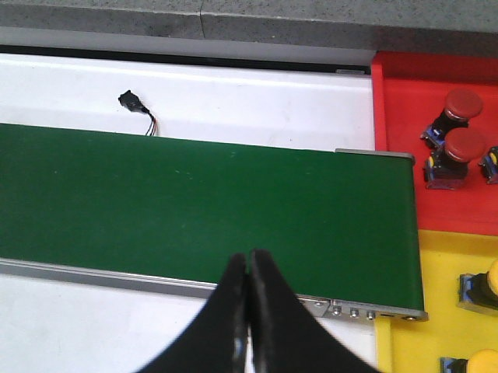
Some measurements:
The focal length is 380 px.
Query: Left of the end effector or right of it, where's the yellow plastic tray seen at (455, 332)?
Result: Should be right.
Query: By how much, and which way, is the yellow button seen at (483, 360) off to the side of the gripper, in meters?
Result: Just about 0.174 m to the right.
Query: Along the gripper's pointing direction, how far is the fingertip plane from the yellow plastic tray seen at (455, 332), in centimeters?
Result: 18.5 cm or so.
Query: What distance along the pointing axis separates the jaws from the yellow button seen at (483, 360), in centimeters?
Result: 11.8 cm from the fingertips.
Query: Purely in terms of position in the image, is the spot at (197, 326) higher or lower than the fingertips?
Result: In the image, the spot at (197, 326) appears lower than the fingertips.
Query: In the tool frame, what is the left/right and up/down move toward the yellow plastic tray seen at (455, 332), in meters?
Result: Shift 0.193 m to the right and 0.190 m down.
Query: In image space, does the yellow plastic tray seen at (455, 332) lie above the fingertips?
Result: No.
